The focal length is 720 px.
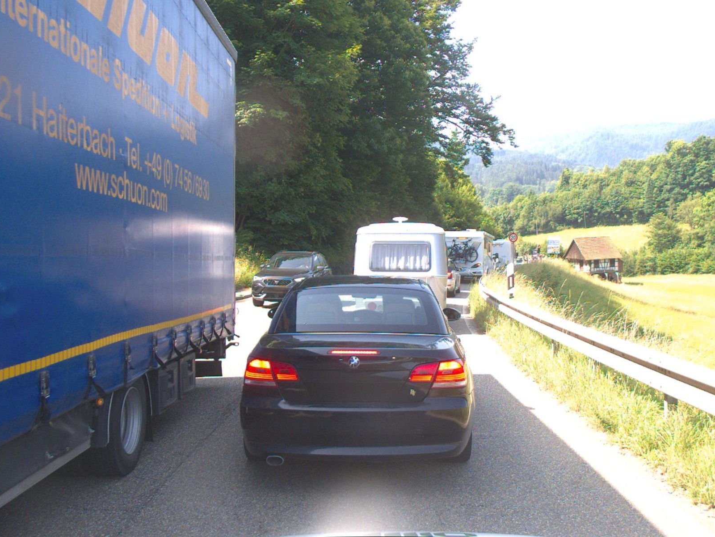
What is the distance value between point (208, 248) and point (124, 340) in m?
2.53

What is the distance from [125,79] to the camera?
4894 mm

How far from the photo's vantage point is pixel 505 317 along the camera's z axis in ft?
49.5

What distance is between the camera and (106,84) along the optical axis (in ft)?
14.8

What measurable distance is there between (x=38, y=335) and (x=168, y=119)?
2735 mm

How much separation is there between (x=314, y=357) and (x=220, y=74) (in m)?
4.34

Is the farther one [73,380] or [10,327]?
[73,380]

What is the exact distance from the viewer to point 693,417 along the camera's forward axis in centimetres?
574

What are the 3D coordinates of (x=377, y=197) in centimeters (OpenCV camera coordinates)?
(132, -443, 4697)

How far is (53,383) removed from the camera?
373 centimetres

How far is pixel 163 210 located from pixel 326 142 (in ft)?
110

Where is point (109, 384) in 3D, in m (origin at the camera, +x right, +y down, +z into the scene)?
(-1.58, 0.70, 4.65)

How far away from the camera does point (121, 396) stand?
5076 mm

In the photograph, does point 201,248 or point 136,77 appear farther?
point 201,248

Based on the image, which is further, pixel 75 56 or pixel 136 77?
pixel 136 77

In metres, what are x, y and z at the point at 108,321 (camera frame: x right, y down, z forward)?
(-1.57, 0.32, 4.60)

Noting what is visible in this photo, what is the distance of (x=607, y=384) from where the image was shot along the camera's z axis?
7.07 m

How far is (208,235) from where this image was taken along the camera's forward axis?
294 inches

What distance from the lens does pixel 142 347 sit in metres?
5.21

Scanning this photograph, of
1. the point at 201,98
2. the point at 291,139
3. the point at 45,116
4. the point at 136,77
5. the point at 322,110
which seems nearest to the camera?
the point at 45,116

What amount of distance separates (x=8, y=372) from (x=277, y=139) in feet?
109

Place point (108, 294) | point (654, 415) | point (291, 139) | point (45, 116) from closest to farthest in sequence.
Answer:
1. point (45, 116)
2. point (108, 294)
3. point (654, 415)
4. point (291, 139)

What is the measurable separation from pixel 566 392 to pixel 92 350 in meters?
5.41
